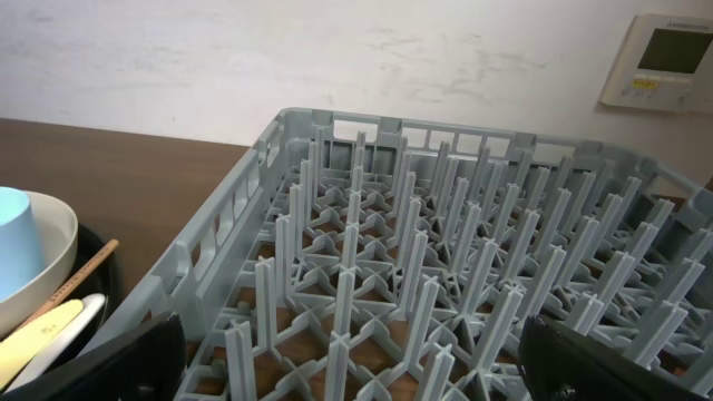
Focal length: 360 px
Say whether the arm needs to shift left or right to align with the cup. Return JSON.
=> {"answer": "left"}
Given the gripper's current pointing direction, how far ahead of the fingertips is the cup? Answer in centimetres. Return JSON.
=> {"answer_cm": 15.2}
